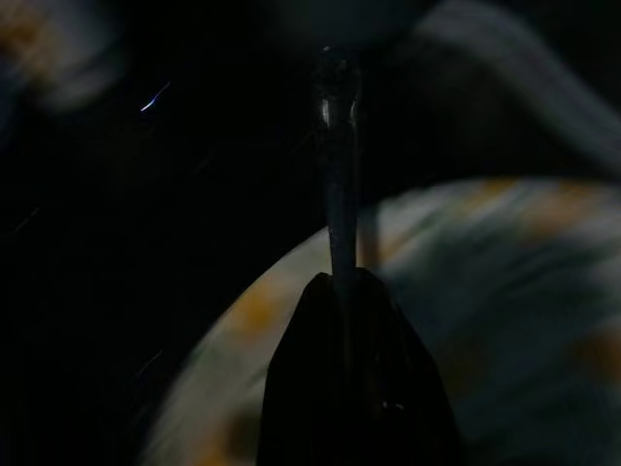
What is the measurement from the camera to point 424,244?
13.3 cm

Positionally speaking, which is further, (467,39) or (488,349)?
(467,39)

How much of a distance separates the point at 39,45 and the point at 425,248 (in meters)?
0.270

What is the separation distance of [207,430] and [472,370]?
0.283ft

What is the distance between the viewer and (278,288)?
0.455 ft

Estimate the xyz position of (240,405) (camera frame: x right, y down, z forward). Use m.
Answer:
(-0.024, 0.056, 0.127)

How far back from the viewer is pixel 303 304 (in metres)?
0.092

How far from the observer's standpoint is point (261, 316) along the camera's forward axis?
0.446ft

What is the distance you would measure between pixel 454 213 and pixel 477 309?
3.3 centimetres

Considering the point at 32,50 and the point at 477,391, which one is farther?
the point at 32,50

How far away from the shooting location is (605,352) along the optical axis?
0.377ft

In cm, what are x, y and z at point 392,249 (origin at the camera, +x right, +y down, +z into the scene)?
(2.6, 0.6, 13.0)

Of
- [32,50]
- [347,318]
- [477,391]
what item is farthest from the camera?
[32,50]

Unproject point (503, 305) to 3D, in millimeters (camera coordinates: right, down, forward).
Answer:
(61, 24, 127)

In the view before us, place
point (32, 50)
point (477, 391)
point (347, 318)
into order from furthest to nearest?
point (32, 50), point (477, 391), point (347, 318)

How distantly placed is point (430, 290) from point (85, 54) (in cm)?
26.4

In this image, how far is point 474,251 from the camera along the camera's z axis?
0.438 feet

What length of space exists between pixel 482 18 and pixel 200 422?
277 mm

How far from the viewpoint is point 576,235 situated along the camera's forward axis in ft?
0.413

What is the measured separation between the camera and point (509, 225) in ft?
0.433

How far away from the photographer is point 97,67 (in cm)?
25.9
